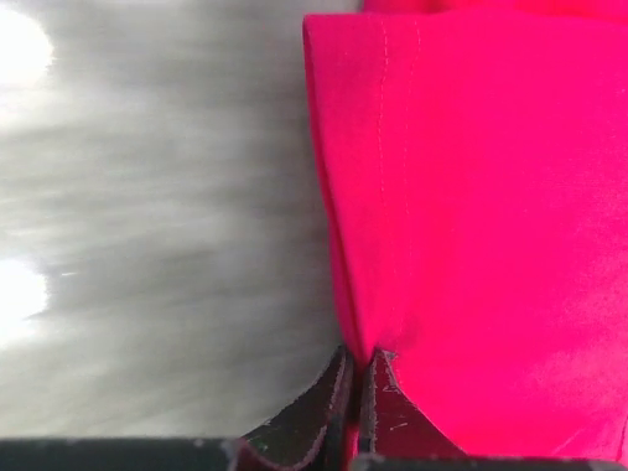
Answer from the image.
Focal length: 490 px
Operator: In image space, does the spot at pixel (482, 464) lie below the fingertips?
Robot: yes
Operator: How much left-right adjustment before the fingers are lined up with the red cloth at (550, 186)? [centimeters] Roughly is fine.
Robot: 6 cm to the right
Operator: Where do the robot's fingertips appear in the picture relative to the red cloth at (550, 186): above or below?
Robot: below
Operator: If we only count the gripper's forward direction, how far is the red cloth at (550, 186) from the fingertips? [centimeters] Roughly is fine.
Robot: 5 cm
